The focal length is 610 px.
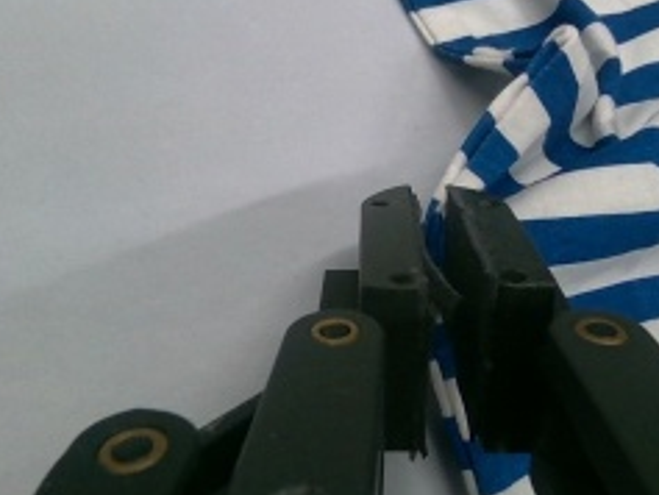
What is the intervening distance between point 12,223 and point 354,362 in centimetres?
6.5

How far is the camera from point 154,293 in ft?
0.34

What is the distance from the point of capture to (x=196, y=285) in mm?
105

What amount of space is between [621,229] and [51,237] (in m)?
0.11

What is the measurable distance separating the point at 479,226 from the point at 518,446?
0.03m

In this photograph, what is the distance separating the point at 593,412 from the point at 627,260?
0.09 m

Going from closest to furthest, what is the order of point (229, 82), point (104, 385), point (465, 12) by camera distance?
point (104, 385) → point (229, 82) → point (465, 12)

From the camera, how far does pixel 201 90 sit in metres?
0.12

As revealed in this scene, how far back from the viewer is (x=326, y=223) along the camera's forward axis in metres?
0.11

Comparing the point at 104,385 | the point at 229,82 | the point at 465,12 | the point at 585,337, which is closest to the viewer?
the point at 585,337

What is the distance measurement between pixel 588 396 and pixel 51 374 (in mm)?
77

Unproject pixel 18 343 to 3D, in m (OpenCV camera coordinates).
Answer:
(-0.047, 0.015, 0.095)

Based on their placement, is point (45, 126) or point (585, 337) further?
point (45, 126)

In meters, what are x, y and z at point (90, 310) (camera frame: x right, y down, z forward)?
(-0.038, 0.010, 0.099)

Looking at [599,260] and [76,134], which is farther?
[599,260]

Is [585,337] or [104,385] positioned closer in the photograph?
[585,337]

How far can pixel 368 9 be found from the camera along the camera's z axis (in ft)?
0.44

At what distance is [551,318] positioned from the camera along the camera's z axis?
0.08 metres

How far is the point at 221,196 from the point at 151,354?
30 millimetres

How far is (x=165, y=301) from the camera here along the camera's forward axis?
0.10 metres

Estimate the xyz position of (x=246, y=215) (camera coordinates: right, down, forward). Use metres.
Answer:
(-0.015, -0.006, 0.111)

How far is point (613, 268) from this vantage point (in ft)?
0.43

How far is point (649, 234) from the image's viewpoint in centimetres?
13.5
